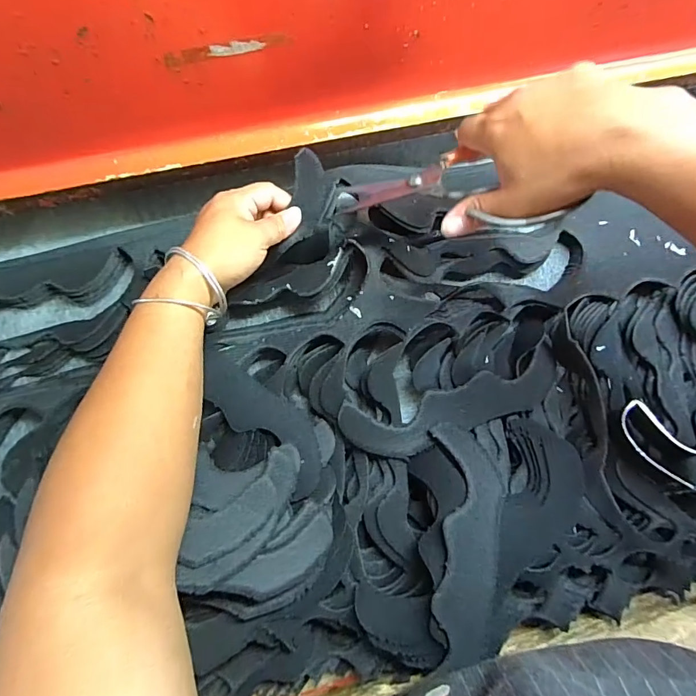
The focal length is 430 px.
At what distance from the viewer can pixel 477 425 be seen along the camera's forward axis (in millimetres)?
410

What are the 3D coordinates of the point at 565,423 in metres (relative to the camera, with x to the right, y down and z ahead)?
(0.210, 0.070, 0.419)

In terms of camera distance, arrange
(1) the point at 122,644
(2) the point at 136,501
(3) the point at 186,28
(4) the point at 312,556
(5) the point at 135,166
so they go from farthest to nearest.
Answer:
(5) the point at 135,166 > (4) the point at 312,556 > (3) the point at 186,28 > (2) the point at 136,501 > (1) the point at 122,644

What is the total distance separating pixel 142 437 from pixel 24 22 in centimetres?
27.6

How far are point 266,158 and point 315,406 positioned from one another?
0.794 feet

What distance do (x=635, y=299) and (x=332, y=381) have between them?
331 mm

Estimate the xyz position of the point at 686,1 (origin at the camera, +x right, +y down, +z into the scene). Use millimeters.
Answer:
(303, -311, 359)

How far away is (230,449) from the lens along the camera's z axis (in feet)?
1.275

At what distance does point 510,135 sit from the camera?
0.263m

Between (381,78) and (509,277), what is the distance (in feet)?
0.776

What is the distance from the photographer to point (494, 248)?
0.434 metres

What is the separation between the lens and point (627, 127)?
0.725ft

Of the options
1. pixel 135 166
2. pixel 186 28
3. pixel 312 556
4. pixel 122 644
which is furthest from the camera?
pixel 135 166

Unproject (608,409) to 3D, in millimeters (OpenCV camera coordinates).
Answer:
(250, 56, 413)

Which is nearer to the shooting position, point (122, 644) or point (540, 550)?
point (122, 644)

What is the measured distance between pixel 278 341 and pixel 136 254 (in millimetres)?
177

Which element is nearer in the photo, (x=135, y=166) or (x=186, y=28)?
(x=186, y=28)

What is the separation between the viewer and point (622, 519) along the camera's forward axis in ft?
1.228

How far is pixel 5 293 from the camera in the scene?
17.00 inches

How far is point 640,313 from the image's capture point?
43.6 cm

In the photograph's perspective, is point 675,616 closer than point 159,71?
No

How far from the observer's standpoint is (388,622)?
357 mm

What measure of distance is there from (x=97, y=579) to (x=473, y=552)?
25.5 centimetres
